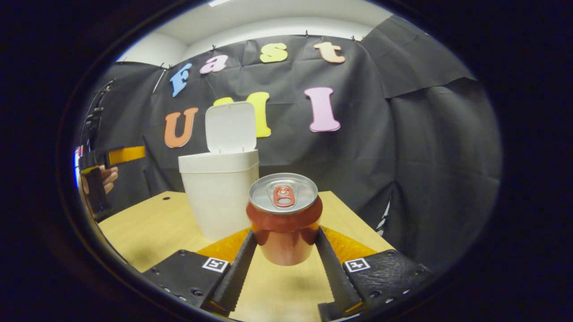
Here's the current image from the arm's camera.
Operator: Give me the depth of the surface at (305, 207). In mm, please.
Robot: 96 mm
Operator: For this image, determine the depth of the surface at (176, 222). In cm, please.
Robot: 40.1 cm
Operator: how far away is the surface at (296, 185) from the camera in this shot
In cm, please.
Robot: 11.6 cm
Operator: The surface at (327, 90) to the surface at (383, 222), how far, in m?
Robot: 1.045 m
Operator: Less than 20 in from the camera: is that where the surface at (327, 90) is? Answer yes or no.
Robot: no
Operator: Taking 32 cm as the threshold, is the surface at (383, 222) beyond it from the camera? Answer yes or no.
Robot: yes
